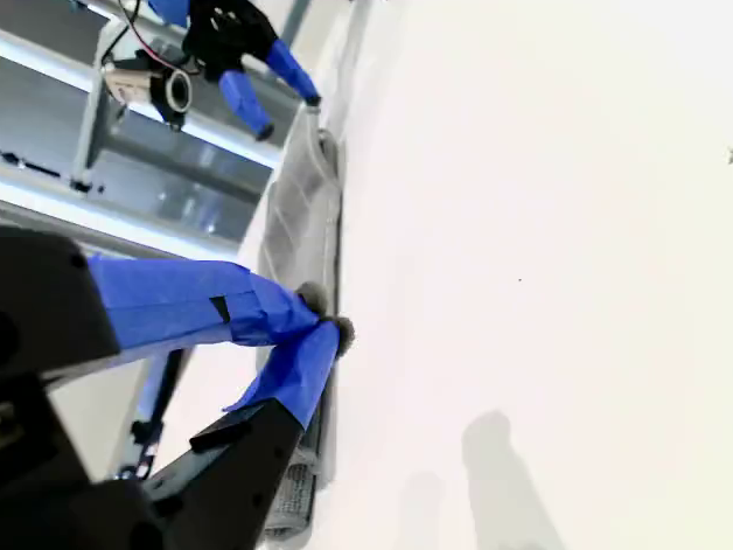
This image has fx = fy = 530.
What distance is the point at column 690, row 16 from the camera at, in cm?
~12.4cm

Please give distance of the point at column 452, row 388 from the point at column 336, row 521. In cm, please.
~8.1cm

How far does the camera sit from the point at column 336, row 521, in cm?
~20.5cm

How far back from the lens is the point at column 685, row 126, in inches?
~4.6in

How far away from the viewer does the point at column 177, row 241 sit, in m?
~2.353m

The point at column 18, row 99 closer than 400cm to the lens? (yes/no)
yes

